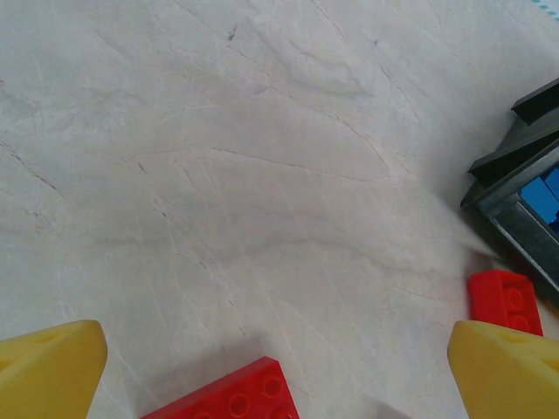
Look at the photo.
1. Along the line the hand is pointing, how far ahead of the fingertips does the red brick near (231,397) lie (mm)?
25 mm
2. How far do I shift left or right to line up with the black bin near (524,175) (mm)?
right 142 mm
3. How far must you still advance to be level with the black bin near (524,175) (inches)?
4.5 in
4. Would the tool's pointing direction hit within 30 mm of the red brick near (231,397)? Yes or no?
no
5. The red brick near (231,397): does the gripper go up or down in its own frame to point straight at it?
down
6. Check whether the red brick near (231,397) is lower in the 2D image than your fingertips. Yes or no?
yes
